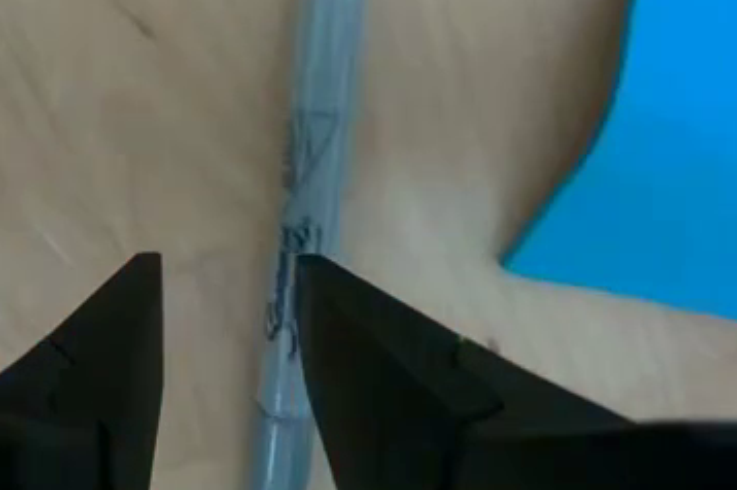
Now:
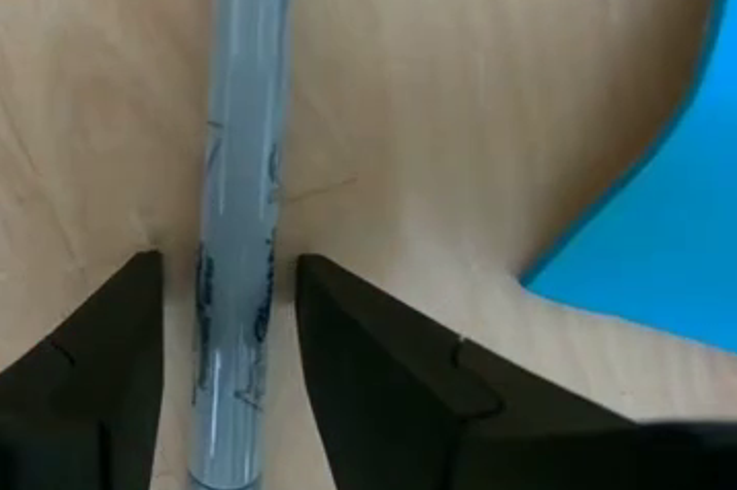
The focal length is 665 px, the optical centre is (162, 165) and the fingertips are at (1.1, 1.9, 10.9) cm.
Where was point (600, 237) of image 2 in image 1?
[558, 224]
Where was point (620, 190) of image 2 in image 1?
[568, 185]
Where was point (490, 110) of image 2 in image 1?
[459, 128]
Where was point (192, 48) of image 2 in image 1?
[216, 103]
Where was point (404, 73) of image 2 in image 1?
[387, 105]
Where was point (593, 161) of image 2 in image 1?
[548, 162]
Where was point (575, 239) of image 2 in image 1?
[539, 228]
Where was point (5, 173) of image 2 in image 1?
[75, 213]
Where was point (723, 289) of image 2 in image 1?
[665, 259]
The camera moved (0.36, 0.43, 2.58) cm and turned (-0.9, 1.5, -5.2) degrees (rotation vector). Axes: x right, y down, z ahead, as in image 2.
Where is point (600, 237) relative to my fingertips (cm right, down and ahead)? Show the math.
Match in image 1: (558, 224)
Lens distortion: small
Without the rotation = (558, 224) rotated by (0.9, -1.5, 5.2) degrees = (528, 247)
Parallax in x = 528 - 600 = -72 px
Pixels from centre = 528 - 162 = 366 px
Depth = (focal length * move right - pixels from centre * move ahead) / parallax = (665 * 0.36 - 366 * 2.58) / (-72) = (239.4 - 944.28) / (-72) = -704.88 / (-72) = 9.8 cm
Right of the camera = (x - centre x) * depth / focal length = (600 - 162) * 9.8 / 665 = 6.5 cm
Down from the camera = (y - centre y) * depth / focal length = (237 - 165) * 9.8 / 665 = 1.1 cm
Offset = (right, down, depth) - fingertips = (6.5, 1.1, 9.8) - (1.1, 1.9, 10.9) = (5.4, -0.8, -1.1) cm
Between the fingers? no
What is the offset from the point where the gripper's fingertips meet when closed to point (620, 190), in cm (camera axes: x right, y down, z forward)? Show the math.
Match in image 1: (568, 185)
Lens distortion: small
Without the rotation = (568, 185) rotated by (0.9, -1.5, 5.2) degrees = (541, 210)
Parallax in x = 541 - 620 = -79 px
Pixels from centre = 541 - 162 = 379 px
Depth = (focal length * move right - pixels from centre * move ahead) / parallax = (665 * 0.36 - 379 * 2.58) / (-79) = (239.4 - 977.82) / (-79) = -738.42 / (-79) = 9.3 cm
Right of the camera = (x - centre x) * depth / focal length = (620 - 162) * 9.3 / 665 = 6.4 cm
Down from the camera = (y - centre y) * depth / focal length = (190 - 165) * 9.3 / 665 = 0.3 cm
Offset = (right, down, depth) - fingertips = (6.4, 0.3, 9.3) - (1.1, 1.9, 10.9) = (5.3, -1.6, -1.6) cm
Between the fingers? no
